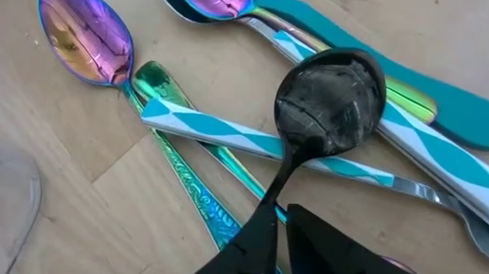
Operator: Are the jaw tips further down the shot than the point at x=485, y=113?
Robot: Yes.
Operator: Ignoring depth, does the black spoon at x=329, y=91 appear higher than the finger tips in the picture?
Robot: Yes.
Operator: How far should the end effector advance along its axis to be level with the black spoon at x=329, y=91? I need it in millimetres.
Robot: Estimated 6 millimetres.
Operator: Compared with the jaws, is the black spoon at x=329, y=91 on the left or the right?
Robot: My answer: right.
